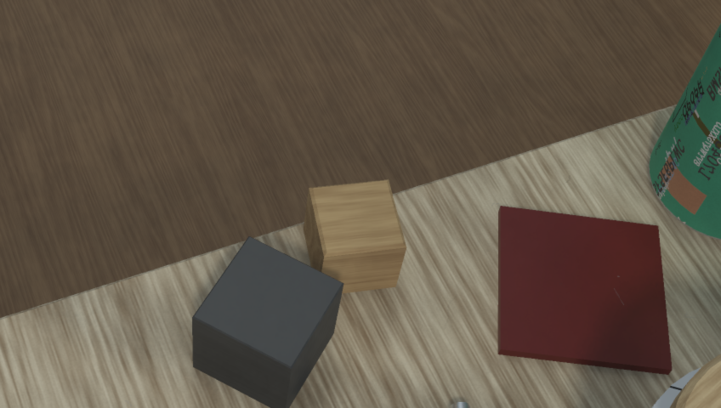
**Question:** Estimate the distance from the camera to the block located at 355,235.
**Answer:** around 44.3 centimeters

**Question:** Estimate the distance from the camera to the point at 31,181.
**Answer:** around 151.4 centimeters

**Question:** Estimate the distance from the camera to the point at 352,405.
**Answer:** around 43.7 centimeters

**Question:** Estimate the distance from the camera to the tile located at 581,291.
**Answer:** around 47.4 centimeters

